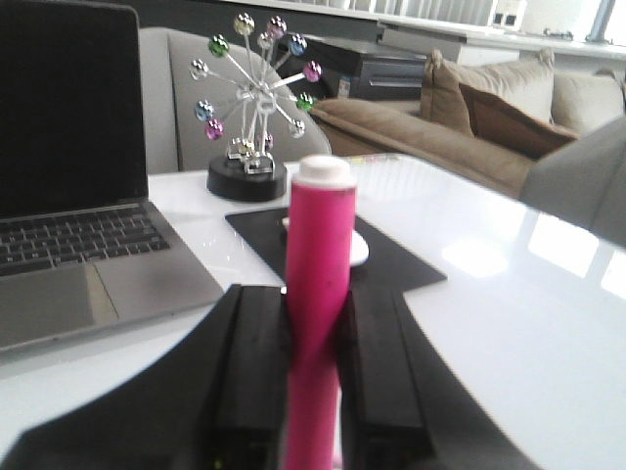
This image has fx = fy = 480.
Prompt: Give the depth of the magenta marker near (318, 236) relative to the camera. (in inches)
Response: Approximately 3.9 inches.

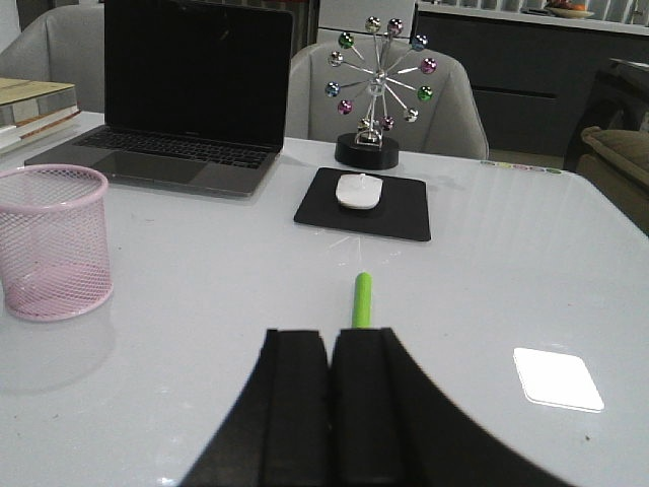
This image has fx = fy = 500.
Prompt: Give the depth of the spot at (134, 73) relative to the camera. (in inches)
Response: Approximately 31.8 inches.

